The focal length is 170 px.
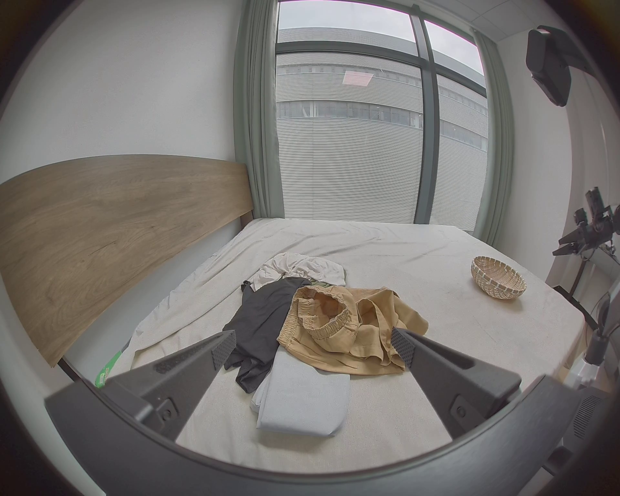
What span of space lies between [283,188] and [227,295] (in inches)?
44.63

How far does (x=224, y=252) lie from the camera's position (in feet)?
2.601

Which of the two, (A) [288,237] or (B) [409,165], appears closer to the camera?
(A) [288,237]

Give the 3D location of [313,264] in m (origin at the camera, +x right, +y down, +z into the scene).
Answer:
(0.015, 0.060, 0.622)

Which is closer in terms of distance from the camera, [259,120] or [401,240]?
[401,240]

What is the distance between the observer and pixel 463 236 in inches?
42.69

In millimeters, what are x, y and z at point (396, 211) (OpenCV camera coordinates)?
(824, -351, 1469)

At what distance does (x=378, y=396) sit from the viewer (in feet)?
0.789

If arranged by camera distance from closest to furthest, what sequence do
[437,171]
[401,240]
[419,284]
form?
[419,284]
[401,240]
[437,171]

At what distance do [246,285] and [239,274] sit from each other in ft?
0.401

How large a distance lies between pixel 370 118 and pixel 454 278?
4.524ft

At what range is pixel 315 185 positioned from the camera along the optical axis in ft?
4.596

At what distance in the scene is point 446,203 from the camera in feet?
4.353

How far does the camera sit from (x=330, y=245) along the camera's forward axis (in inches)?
34.71

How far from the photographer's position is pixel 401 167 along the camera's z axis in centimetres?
131.5

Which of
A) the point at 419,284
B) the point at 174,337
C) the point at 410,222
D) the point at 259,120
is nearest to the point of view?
the point at 174,337

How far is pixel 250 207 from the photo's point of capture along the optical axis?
4.309ft

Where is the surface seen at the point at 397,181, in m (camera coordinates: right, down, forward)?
(0.808, -0.614, 1.367)

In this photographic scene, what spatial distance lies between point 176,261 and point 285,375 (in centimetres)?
61.4

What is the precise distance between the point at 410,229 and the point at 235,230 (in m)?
1.362

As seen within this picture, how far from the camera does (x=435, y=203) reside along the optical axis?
1.340 meters

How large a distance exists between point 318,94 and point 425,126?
3.304ft

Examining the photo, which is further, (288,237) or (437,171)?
(437,171)
